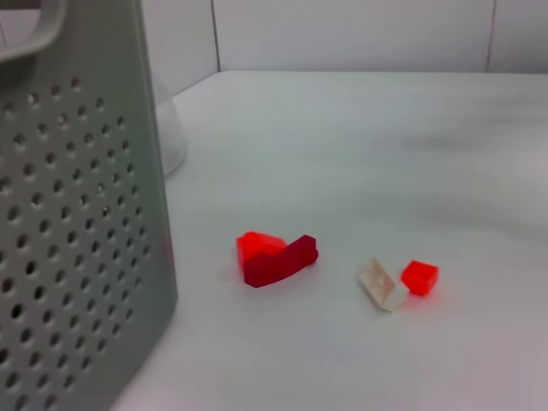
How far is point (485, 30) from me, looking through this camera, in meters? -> 0.690
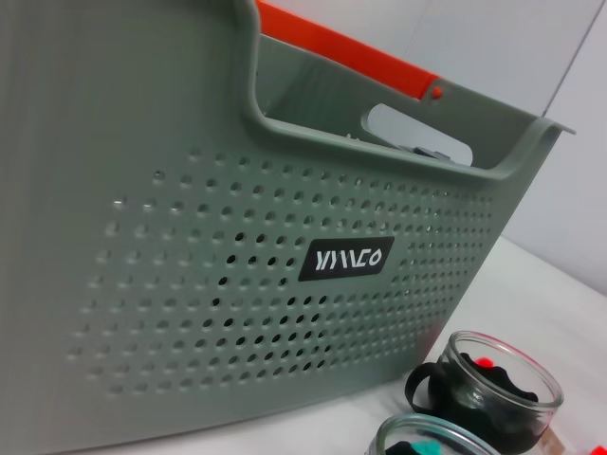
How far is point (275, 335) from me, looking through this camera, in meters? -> 0.266
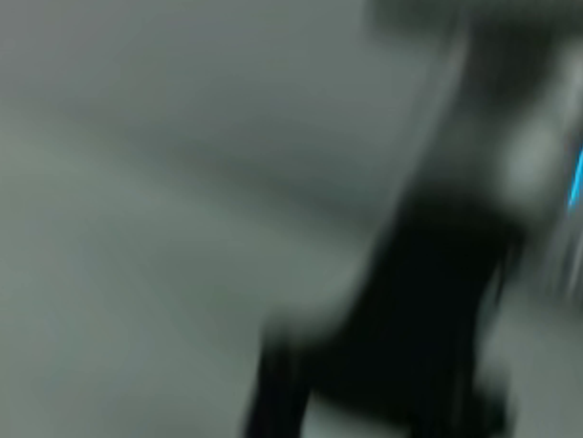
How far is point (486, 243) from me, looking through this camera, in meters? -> 0.386
